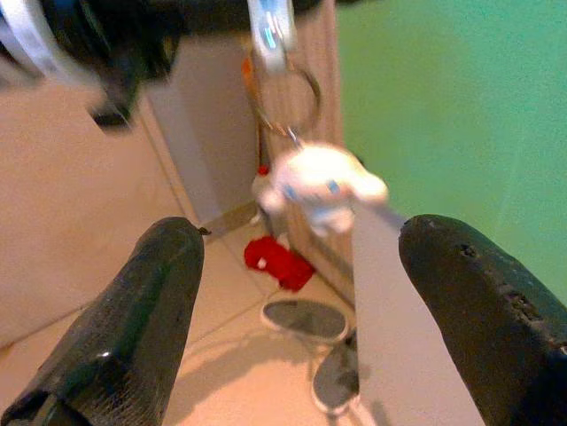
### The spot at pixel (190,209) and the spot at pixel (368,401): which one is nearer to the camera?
spot at pixel (368,401)

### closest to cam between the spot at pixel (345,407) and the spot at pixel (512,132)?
spot at pixel (512,132)

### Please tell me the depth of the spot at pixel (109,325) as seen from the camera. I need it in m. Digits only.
0.060

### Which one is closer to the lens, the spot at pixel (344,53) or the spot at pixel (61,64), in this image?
spot at pixel (61,64)

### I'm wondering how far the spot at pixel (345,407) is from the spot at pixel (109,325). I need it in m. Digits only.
0.880

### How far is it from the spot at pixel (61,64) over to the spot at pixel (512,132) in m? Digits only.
0.239

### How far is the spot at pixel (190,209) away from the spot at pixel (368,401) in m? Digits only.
0.815

